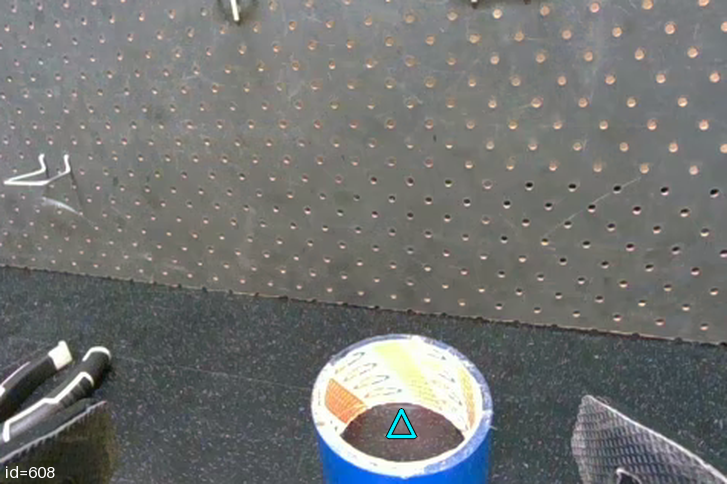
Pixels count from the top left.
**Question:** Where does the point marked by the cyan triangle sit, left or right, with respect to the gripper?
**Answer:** right

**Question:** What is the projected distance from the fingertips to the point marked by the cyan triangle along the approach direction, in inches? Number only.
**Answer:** 5.5

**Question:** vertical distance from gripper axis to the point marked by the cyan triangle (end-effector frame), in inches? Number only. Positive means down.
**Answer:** +6.1

